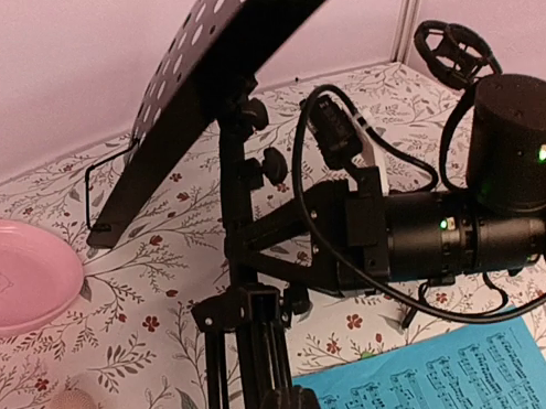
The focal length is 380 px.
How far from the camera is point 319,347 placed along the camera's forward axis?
1.079 ft

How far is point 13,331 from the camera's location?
0.301 metres

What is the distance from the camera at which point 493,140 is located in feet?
0.512

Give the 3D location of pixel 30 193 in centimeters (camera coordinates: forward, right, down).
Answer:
(46.0, -34.5, -1.8)

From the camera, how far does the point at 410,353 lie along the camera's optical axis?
0.322 meters

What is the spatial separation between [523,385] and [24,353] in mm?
502

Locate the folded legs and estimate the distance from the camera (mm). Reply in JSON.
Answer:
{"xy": [250, 341], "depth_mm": 218}

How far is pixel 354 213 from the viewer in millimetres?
194

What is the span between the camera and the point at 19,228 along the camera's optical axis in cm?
37.7

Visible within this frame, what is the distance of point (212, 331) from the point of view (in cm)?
22.4

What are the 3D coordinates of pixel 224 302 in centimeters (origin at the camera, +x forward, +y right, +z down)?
(22.2, -3.0, 5.9)

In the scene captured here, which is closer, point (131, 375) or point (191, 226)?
point (131, 375)

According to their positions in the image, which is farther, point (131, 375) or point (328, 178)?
point (328, 178)

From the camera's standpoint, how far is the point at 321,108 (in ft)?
0.820

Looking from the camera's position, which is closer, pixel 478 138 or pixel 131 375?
pixel 478 138

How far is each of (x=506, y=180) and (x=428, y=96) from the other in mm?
605

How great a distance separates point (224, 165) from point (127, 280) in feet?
0.620

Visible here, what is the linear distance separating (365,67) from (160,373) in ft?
2.347
